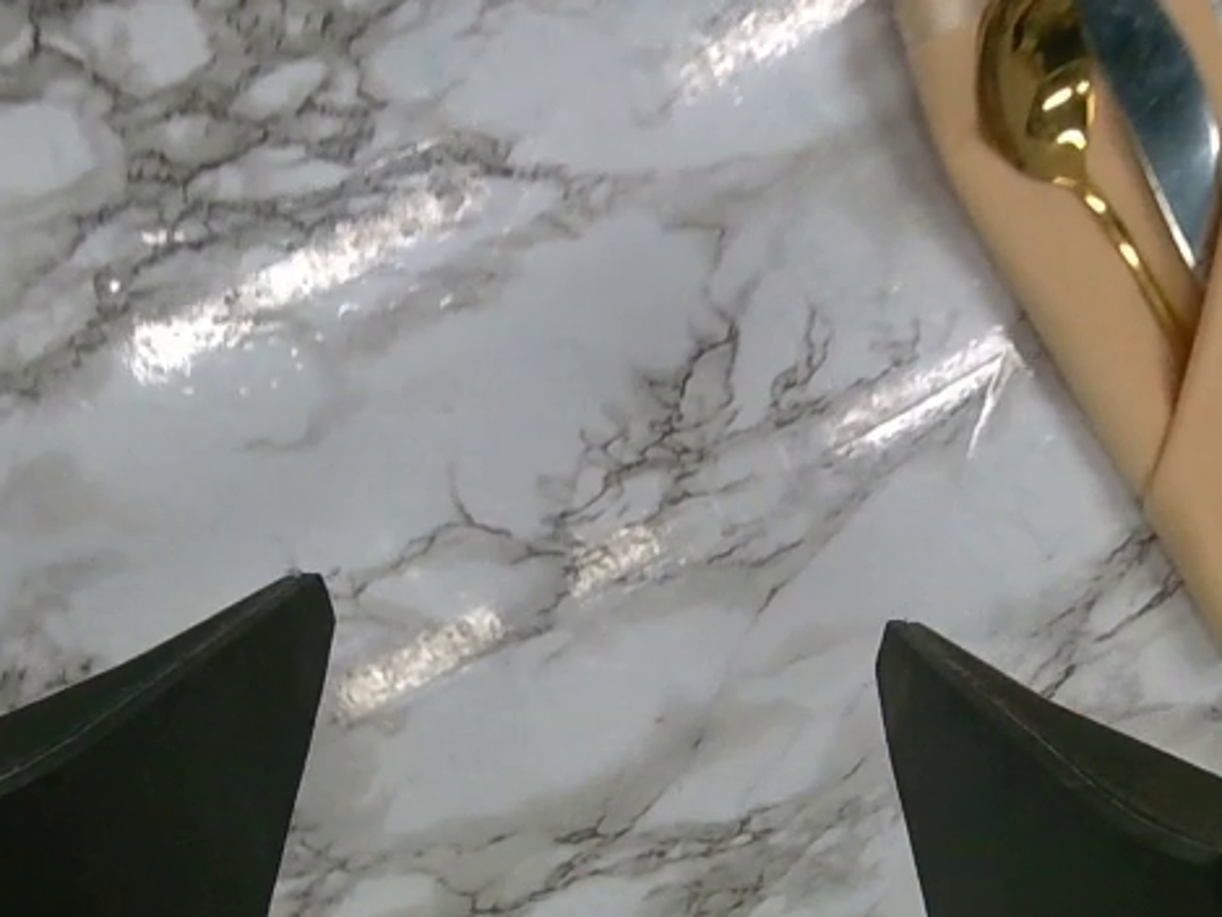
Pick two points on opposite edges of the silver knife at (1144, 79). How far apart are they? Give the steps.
Physical size ≈ 2.2 cm
Edge pixels: (1117, 93), (1192, 57)
Size in pixels = √((1192 − 1117)² + (93 − 57)²) = 83 px
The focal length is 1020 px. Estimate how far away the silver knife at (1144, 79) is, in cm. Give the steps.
Distance = focal length × physical size ÷ size in pixels = 1020 × 2.2 ÷ 83 = 27.0 cm
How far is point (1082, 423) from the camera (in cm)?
31.5
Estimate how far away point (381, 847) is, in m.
0.320
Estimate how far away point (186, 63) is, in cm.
26.1
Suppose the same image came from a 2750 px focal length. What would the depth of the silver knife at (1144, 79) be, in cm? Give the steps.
Distance = focal length × physical size ÷ size in pixels = 2750 × 2.2 ÷ 83 = 72.9 cm
